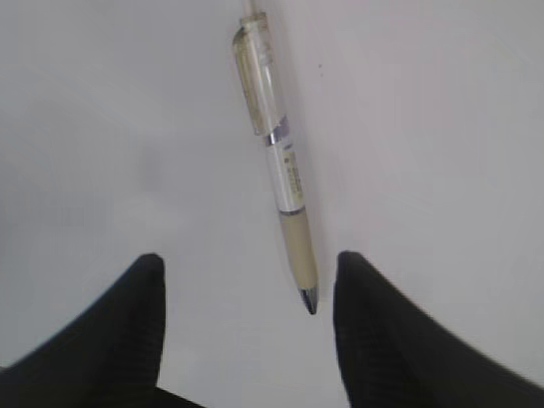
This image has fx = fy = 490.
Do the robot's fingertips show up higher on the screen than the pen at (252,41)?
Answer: no
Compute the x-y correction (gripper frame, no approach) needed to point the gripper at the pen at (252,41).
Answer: right 0.1 centimetres / up 4.7 centimetres
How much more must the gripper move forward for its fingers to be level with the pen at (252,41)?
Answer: 9.5 centimetres
